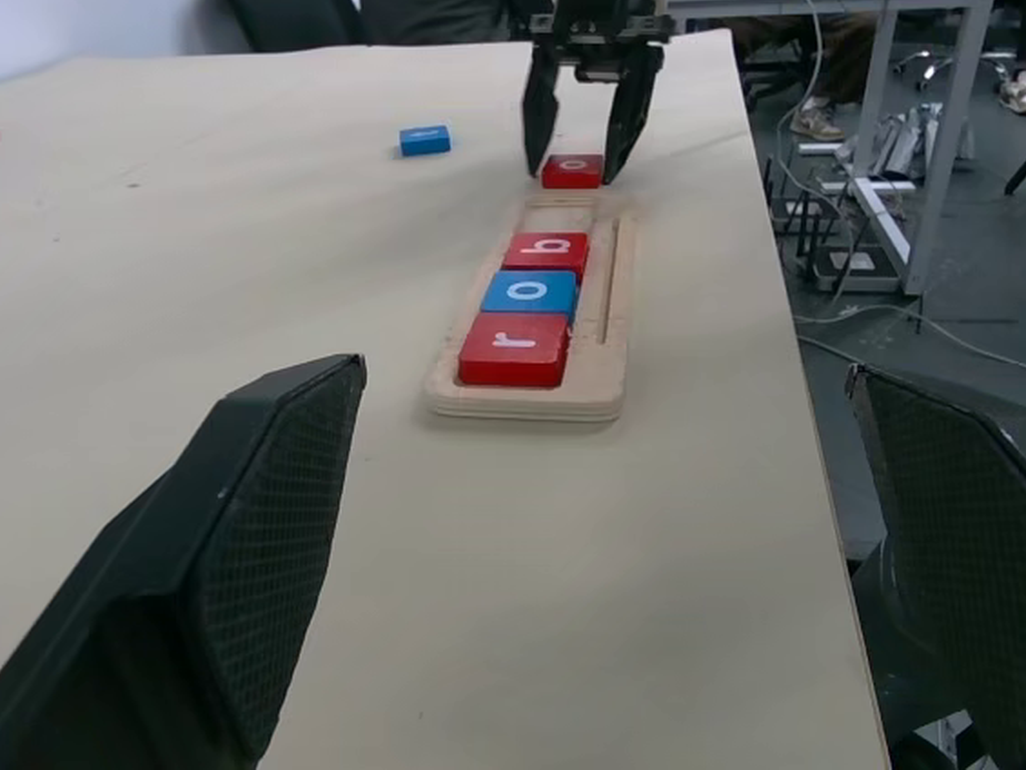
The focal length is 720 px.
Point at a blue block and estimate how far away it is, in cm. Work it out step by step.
Location: (418, 142)
Opposite edges: (400, 143), (449, 139)
Size in the image = sqrt((449 - 400)^2 + (143 - 139)^2) = 49 px
True size ≈ 2.9 cm
Depth = focal length * true size / size in the image = 720 * 2.9 / 49 = 42.6 cm
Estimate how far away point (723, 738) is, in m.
0.128
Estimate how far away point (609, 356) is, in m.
0.222
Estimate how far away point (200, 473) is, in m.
0.065
